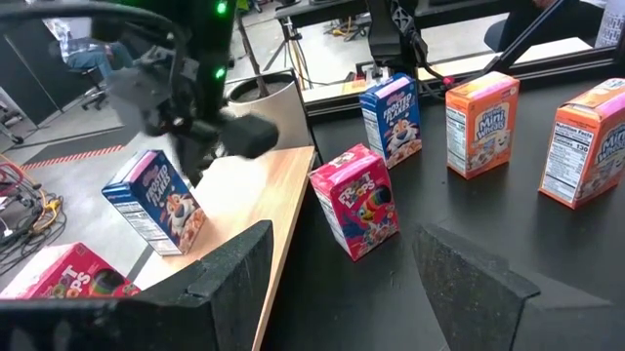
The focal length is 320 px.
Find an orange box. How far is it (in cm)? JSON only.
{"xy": [480, 101], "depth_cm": 36.8}
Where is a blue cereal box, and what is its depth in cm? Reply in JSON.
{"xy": [146, 190], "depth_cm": 36.1}
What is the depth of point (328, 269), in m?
0.388
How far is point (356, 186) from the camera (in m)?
0.333
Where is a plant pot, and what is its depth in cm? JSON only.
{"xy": [278, 107], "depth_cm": 51.0}
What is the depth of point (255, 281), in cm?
8.4
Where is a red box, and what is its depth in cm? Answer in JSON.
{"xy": [65, 272], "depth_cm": 27.2}
